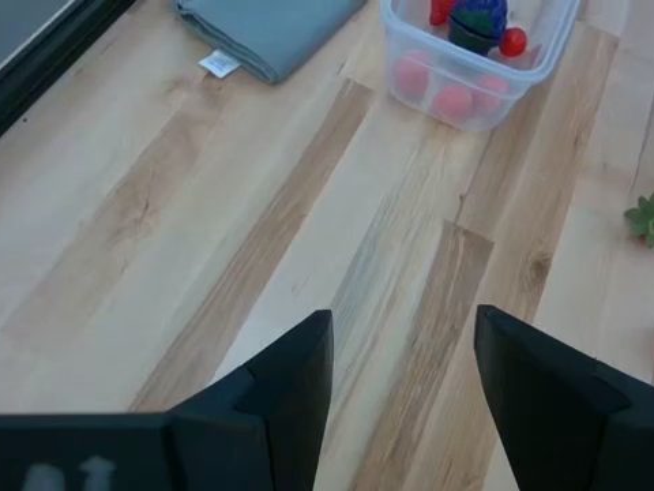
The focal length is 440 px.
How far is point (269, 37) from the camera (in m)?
0.355
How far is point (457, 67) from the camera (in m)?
0.289
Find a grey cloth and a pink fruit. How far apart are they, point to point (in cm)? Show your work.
Grey cloth: pixel (270, 33), depth ≈ 35.7 cm
Pink fruit: pixel (453, 102), depth ≈ 32.8 cm
Difference in the image plane ≈ 15.7 cm
Depth difference = 35.7 − 32.8 = 2.9 cm
Straight-line distance = √(difference in the image plane² + depth difference²) = √(15.7² + 2.9²) = 16.0 cm
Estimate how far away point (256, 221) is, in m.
0.312
